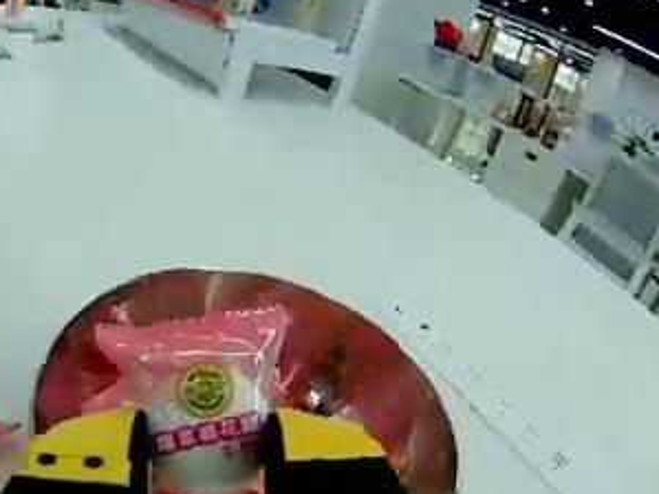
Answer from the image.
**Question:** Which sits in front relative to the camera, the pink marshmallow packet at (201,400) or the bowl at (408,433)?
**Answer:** The pink marshmallow packet.

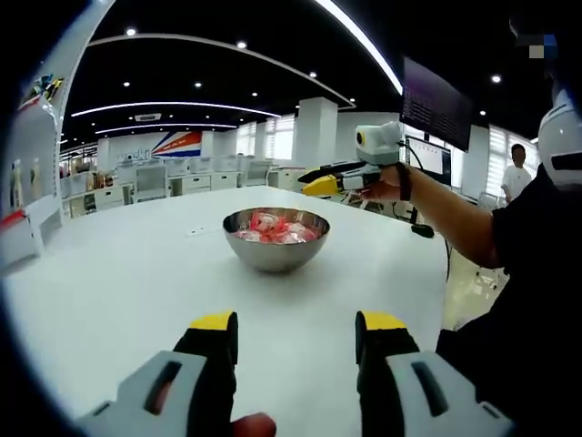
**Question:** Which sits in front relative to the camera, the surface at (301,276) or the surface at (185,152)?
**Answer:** The surface at (301,276).

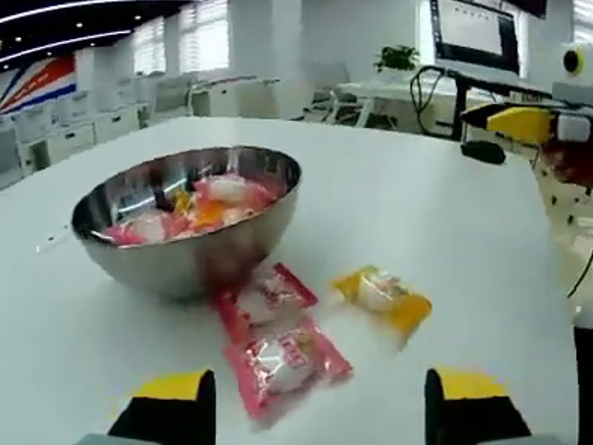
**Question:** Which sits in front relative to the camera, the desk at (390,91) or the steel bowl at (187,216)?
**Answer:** The steel bowl.

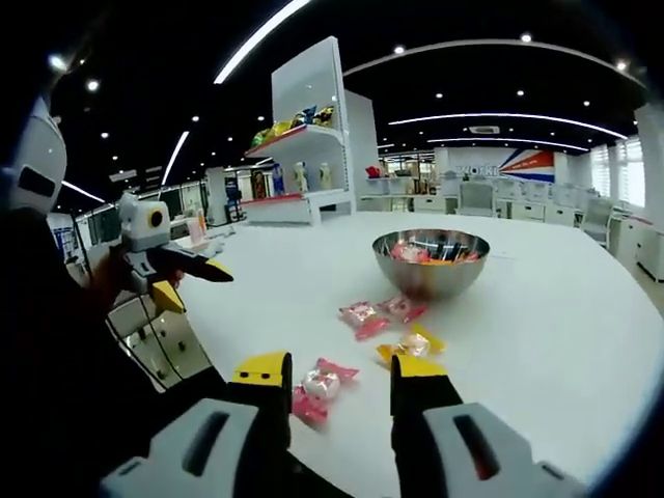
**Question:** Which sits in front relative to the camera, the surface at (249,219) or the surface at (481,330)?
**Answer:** The surface at (481,330).

